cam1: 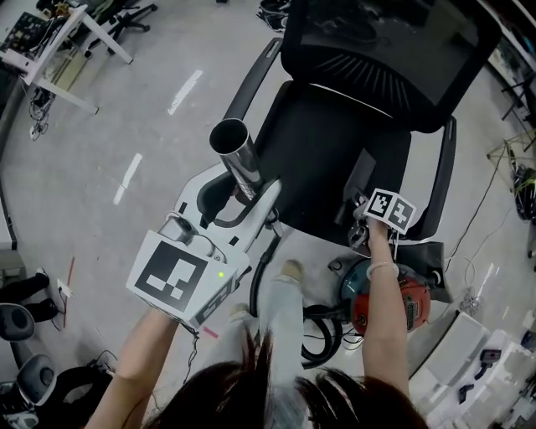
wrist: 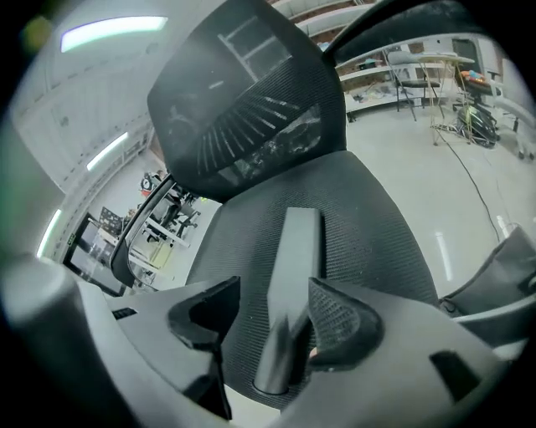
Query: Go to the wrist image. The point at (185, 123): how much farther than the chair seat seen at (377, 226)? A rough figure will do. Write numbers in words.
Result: one hundred twenty-nine millimetres
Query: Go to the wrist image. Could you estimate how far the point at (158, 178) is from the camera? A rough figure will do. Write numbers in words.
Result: one thousand six hundred forty-eight millimetres
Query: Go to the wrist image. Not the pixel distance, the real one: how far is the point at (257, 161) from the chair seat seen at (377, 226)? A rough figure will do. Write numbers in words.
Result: two hundred ninety-five millimetres
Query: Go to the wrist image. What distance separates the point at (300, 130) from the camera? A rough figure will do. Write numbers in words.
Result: two hundred thirty-one millimetres
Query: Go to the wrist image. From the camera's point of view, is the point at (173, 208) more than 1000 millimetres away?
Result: yes
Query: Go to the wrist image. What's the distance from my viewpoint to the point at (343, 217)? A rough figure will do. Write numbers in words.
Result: one hundred seventy-three millimetres
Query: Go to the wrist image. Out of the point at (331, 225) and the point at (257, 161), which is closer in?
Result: the point at (331, 225)
